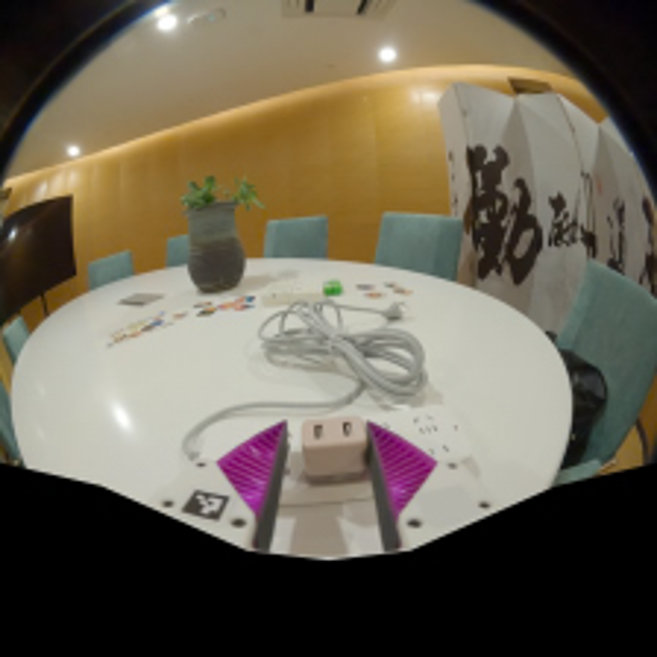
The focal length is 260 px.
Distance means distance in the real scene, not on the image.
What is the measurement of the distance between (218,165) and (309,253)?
2291mm

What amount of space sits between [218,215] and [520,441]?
856mm

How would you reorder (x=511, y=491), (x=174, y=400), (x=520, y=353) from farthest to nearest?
(x=520, y=353)
(x=174, y=400)
(x=511, y=491)

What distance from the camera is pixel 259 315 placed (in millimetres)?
559

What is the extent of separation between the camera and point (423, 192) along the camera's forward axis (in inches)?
82.97

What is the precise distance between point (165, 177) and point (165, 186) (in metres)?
0.132

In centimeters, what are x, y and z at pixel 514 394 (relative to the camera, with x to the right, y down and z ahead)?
(23.9, 8.6, 25.7)

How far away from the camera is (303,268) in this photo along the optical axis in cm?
102.4

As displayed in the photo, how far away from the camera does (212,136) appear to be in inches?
93.85

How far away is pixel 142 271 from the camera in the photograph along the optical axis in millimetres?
2780

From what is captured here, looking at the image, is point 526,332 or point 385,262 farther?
point 385,262

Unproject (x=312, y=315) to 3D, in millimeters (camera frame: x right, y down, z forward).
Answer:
(-24, -18, 381)

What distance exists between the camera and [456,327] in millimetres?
449

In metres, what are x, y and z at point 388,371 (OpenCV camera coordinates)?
(0.081, 0.059, 0.340)

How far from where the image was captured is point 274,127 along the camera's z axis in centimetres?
235.7

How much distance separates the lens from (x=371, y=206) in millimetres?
2445

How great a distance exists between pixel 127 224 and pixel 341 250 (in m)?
2.955

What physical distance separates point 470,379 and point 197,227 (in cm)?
78.9

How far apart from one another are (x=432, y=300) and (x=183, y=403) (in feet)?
1.852

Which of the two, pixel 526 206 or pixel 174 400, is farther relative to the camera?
pixel 526 206

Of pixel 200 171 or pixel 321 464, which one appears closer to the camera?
pixel 321 464

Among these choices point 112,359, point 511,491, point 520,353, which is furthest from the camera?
point 112,359

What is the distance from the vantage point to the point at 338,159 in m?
2.351
